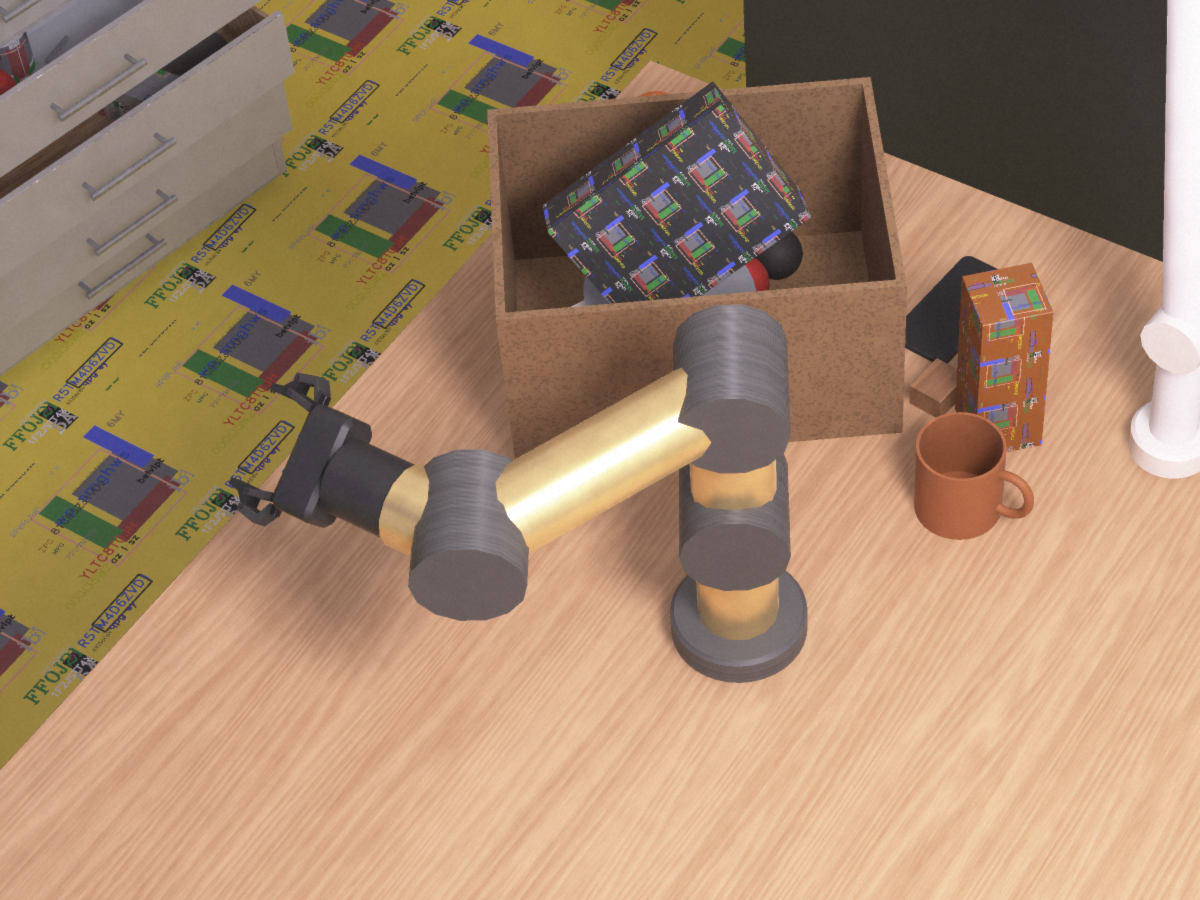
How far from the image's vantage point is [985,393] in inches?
107.57

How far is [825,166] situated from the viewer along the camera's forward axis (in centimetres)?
294.5

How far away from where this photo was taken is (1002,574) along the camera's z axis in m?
2.712

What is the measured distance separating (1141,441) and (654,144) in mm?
575

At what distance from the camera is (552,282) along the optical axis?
9.851 feet

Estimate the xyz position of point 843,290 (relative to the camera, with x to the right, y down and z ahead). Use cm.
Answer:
(23.6, -15.5, 267.1)

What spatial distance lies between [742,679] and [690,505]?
0.216 m

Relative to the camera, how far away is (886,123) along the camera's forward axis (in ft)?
11.200

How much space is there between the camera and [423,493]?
2.363 metres

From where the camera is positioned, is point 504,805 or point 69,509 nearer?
point 504,805

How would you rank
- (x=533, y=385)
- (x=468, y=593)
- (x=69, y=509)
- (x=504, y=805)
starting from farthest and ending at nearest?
(x=69, y=509)
(x=533, y=385)
(x=504, y=805)
(x=468, y=593)

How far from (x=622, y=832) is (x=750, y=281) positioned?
0.619 meters

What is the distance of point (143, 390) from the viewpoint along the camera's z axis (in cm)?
418.4

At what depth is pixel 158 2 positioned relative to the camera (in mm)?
3924

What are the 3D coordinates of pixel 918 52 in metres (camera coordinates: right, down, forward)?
(0.381, -0.475, 3.294)

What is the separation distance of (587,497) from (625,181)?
0.443 meters

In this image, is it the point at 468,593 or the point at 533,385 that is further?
the point at 533,385
